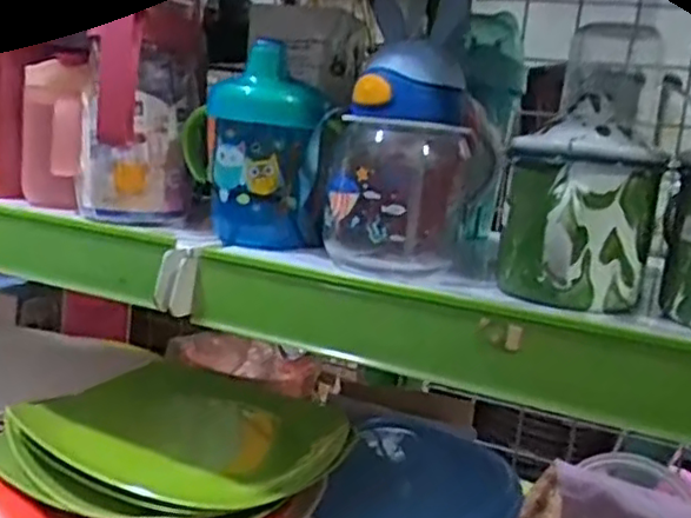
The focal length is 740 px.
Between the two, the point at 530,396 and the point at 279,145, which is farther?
the point at 279,145

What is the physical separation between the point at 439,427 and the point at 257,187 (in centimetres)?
29.2

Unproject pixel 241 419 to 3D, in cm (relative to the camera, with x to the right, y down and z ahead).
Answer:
(-8.2, 12.8, 58.7)

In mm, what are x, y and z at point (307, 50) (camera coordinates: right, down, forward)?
(-28, -157, 556)

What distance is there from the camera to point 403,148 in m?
0.422

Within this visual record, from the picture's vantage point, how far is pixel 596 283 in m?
0.377

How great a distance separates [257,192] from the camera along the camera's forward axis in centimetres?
46.0

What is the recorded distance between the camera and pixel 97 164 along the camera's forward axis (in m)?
0.494

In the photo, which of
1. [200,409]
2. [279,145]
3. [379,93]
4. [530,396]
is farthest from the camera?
[200,409]

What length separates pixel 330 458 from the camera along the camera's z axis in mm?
520

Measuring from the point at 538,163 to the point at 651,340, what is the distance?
0.107 m

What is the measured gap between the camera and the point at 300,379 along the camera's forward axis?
0.738 meters

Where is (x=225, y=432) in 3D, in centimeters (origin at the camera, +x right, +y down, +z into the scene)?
(-9.3, 13.5, 57.4)

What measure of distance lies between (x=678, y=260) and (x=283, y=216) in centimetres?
22.9

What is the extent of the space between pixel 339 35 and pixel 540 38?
0.222 meters

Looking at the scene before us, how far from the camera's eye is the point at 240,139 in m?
0.455

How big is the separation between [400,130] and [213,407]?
0.952 ft

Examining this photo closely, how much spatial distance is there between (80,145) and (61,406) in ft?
0.676

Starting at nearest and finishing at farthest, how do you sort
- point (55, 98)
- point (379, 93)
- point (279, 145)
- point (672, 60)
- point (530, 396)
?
point (530, 396) < point (379, 93) < point (279, 145) < point (55, 98) < point (672, 60)

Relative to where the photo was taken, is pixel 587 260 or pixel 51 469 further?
pixel 51 469

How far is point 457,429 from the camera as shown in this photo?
62.7 centimetres

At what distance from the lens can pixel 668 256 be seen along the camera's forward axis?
1.239ft

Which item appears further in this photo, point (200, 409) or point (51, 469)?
point (200, 409)
